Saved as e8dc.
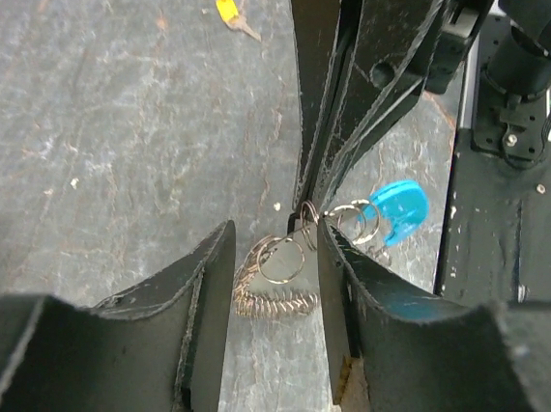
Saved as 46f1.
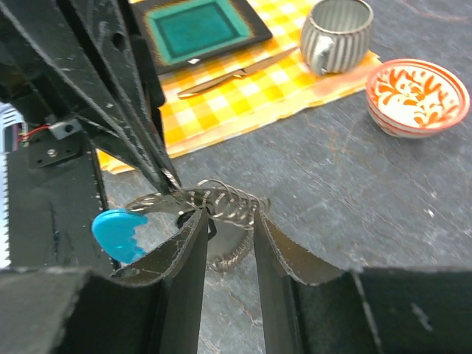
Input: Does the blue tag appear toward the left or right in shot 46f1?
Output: left
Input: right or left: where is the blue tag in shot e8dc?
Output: right
